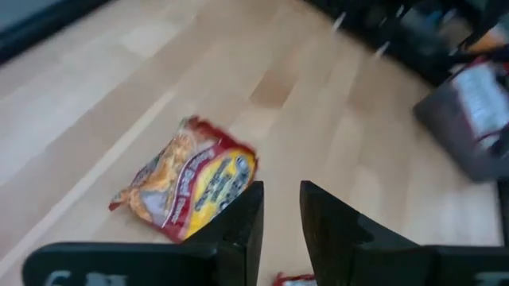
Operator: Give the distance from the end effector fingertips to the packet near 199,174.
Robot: The packet near 199,174 is located 6.7 in from the end effector's fingertips.
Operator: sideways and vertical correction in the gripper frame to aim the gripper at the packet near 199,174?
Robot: Aligning the claw with the packet near 199,174 in the gripper's own frame takes 2.8 in to the left and 2.5 in down.
